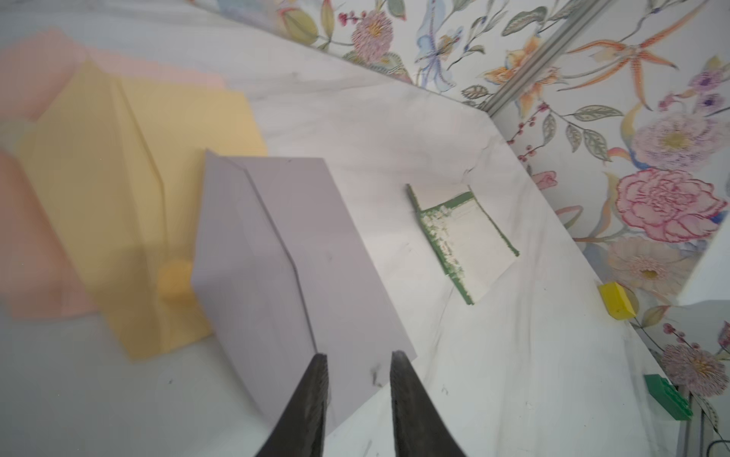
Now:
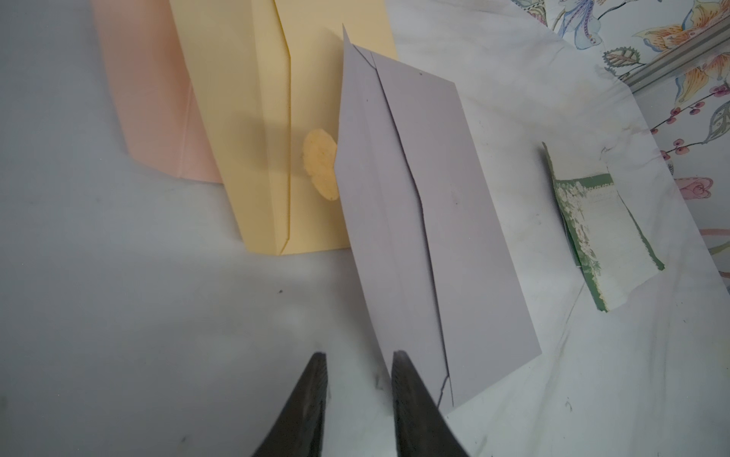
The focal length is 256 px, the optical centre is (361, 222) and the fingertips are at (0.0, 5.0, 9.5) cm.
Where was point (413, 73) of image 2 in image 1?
[281, 162]
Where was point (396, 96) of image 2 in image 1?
[267, 185]
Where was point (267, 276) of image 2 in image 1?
[154, 372]
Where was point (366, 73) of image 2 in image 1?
[235, 176]
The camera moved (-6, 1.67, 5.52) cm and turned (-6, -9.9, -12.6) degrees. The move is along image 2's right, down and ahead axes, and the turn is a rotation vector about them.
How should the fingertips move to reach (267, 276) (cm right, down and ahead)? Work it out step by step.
Same point in image 1: (154, 372)
Lens distortion: small
Without the rotation = (154, 372) rotated by (6, 9.9, 12.6) degrees = (205, 288)
Parallax in x = 205 - 267 = -62 px
Pixels from centre = 205 - 361 = -156 px
Depth = (focal length × move right - pixels from centre × move ahead) / parallax = (256 × (-6) - (-156) × 5.52) / (-62) = (-1536 - (-861.12)) / (-62) = -674.88 / (-62) = 10.9 cm
Right of the camera = (x - centre x) × depth / focal length = (267 - 361) × 10.9 / 256 = -4.0 cm
Down from the camera = (y - centre y) × depth / focal length = (276 - 222) × 10.9 / 256 = 2.3 cm
From the fingertips = (right, down, depth) - fingertips = (-4.0, 2.3, 10.9) - (0.0, 5.0, 9.5) = (-4.0, -2.7, 1.4) cm
Is that point where the fingertips would close? no
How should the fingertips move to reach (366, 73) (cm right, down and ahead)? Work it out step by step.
Same point in image 1: (235, 176)
Lens distortion: small
Without the rotation = (235, 176) rotated by (6, 9.9, 12.6) degrees = (298, 131)
Parallax in x = 298 - 366 = -68 px
Pixels from centre = 298 - 361 = -63 px
Depth = (focal length × move right - pixels from centre × move ahead) / parallax = (256 × (-6) - (-63) × 5.52) / (-68) = (-1536 - (-347.76)) / (-68) = -1188.24 / (-68) = 17.5 cm
Right of the camera ≈ 0.3 cm
Down from the camera ≈ -9.5 cm
From the fingertips = (right, down, depth) - fingertips = (0.3, -9.5, 17.5) - (0.0, 5.0, 9.5) = (0.3, -14.5, 8.0) cm
Is that point where the fingertips would close? no
